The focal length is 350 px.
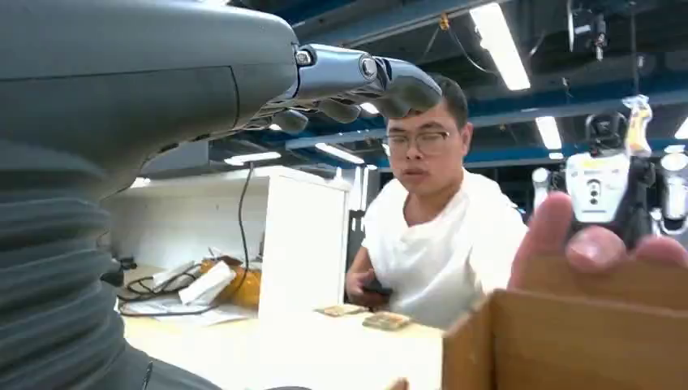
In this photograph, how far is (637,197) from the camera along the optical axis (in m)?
1.501

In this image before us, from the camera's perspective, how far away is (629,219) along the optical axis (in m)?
1.498

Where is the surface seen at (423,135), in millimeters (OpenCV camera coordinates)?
(135, -107, 604)

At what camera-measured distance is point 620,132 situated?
5.167 feet

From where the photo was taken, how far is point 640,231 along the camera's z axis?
1.470 metres

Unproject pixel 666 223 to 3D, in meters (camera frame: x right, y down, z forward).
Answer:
(1.267, 0.103, 1.372)

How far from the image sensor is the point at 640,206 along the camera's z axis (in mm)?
1500

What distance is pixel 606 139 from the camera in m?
1.601

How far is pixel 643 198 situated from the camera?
4.957 feet

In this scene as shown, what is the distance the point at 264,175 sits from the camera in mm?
547

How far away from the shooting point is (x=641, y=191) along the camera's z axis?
59.35 inches
